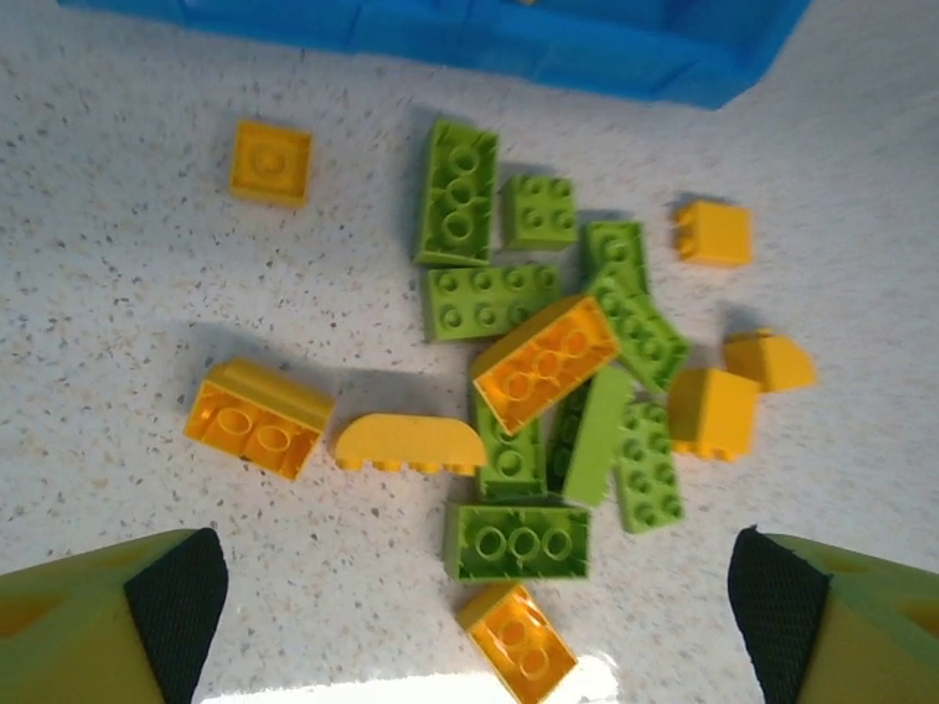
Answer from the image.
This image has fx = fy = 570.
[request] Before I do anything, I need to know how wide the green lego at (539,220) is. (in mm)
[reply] 34 mm
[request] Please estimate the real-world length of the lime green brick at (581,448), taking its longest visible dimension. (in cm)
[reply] 6.2 cm
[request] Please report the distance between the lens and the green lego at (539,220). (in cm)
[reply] 27.1 cm
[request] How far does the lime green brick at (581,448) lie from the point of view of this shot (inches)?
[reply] 10.0 in
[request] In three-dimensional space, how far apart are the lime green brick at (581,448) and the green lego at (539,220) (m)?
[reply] 0.108 m
